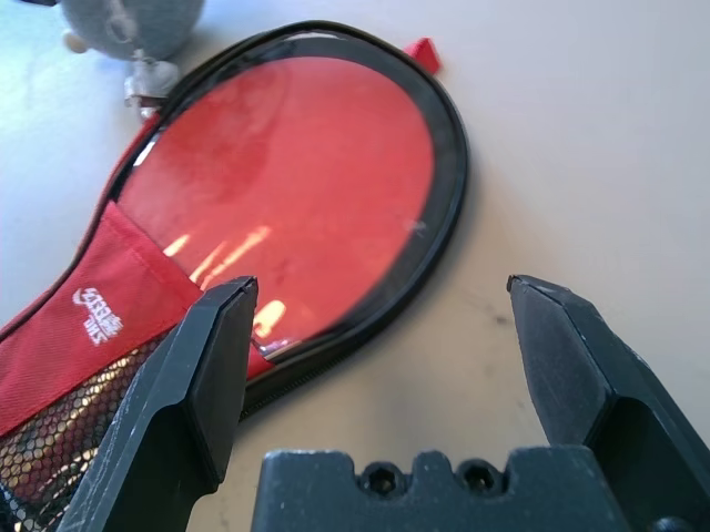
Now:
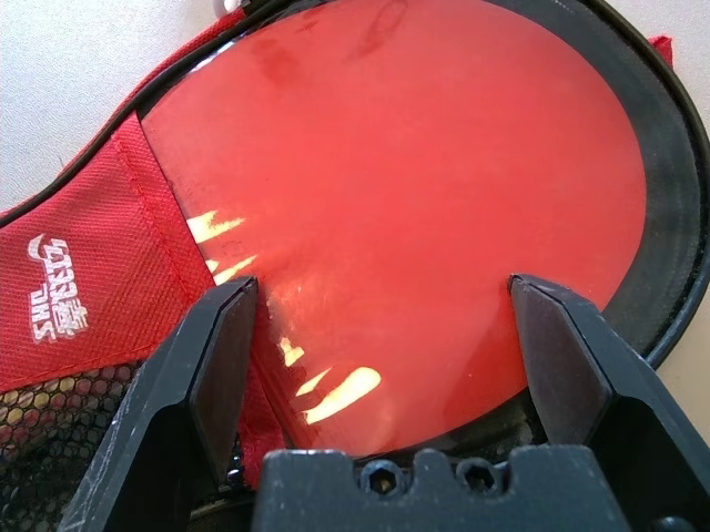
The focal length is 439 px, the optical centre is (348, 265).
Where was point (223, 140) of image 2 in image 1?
[174, 199]
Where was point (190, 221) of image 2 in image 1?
[165, 250]
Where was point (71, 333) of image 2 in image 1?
[115, 332]
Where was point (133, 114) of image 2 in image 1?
[110, 201]
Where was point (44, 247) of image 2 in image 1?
[83, 295]
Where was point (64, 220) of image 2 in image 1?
[89, 275]
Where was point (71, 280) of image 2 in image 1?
[105, 306]
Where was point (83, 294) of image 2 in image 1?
[114, 310]
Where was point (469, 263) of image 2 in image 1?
[338, 226]
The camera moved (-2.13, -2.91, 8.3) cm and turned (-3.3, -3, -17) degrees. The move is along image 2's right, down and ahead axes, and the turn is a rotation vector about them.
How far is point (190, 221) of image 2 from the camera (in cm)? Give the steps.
In image 1: (165, 250)
Lens distortion: small
Without the rotation = (165, 250) rotated by (3.3, 3, 17) degrees = (206, 177)
Shift in y = 177 − 221 = -44 px
Pixels from centre = 177 − 265 = -88 px
Depth = (focal length × move down − pixels from centre × move ahead) ÷ shift = (439 × (-2.91) − (-88) × 8.3) ÷ (-44) = (-1277.49 − (-730.4)) ÷ (-44) = -547.09 ÷ (-44) = 12.4 cm
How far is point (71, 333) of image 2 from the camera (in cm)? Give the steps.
In image 1: (115, 332)
Lens distortion: small
Without the rotation = (115, 332) rotated by (3.3, 3, 17) degrees = (139, 240)
Shift in y = 240 − 333 = -93 px
Pixels from centre = 240 − 265 = -25 px
Depth = (focal length × move down − pixels from centre × move ahead) ÷ shift = (439 × (-2.91) − (-25) × 8.3) ÷ (-93) = (-1277.49 − (-207.5)) ÷ (-93) = -1069.99 ÷ (-93) = 11.5 cm
